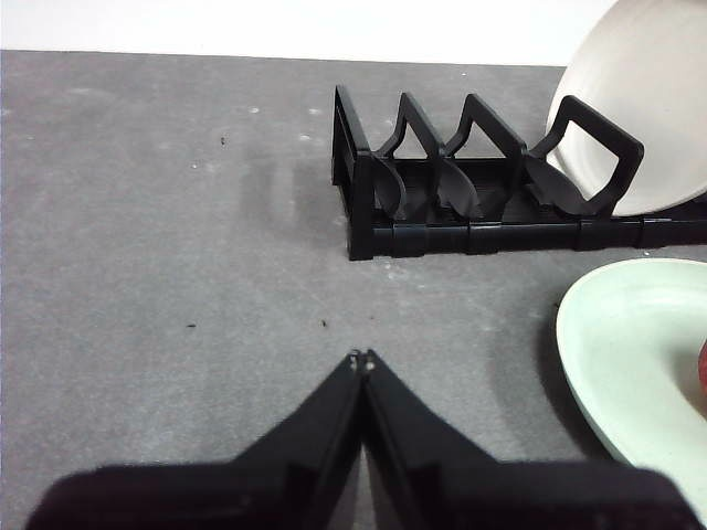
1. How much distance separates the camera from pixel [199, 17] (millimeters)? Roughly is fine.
approximately 632 mm
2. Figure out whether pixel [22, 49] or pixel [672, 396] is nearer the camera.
pixel [672, 396]
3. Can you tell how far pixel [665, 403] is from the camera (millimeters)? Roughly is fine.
approximately 252 mm
